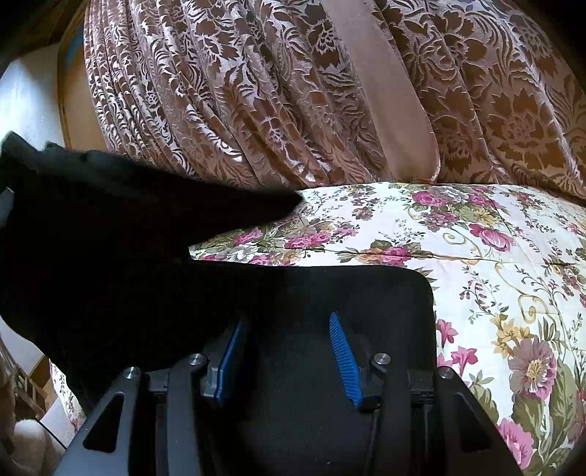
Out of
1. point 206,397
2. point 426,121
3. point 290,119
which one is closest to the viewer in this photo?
point 206,397

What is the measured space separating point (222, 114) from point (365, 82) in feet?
1.160

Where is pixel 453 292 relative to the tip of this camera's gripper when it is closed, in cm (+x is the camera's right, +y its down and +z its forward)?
(14.0, -0.5, 2.4)

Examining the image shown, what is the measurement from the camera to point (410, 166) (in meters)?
0.363

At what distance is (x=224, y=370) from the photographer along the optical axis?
7.4 centimetres

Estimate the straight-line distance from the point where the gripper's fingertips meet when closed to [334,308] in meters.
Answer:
0.031

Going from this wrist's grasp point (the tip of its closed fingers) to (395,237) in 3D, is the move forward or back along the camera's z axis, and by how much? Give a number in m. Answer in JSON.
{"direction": "forward", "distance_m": 0.117}

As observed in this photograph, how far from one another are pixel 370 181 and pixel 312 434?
47.1 centimetres

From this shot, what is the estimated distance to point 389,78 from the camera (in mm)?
264

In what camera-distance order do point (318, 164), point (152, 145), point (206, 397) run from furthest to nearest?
point (152, 145) > point (318, 164) > point (206, 397)

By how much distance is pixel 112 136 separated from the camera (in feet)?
1.989

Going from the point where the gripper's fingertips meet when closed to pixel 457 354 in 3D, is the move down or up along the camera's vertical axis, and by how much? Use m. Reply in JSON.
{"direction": "down", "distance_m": 0.031}

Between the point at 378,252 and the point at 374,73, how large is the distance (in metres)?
0.319

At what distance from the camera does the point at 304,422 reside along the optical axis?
0.293 feet

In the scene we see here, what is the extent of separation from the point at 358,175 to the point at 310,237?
251 millimetres

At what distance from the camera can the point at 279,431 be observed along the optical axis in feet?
0.285

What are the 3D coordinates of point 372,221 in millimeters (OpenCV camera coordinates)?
(115, -46, 293)

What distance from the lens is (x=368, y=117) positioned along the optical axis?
394 mm

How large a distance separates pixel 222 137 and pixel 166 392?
0.594 metres

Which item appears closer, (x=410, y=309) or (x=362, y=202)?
(x=410, y=309)

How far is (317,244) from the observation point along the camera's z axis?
27.2cm

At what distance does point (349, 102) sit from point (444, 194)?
0.284 metres

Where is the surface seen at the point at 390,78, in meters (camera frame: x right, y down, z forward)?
(0.172, -0.298, 0.263)

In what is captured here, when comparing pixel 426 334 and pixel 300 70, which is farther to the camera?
pixel 300 70

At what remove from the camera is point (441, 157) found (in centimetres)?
35.8

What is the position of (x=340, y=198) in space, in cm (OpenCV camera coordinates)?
(9.4, -10.2, 39.0)

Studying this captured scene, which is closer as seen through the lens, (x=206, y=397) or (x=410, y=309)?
(x=206, y=397)
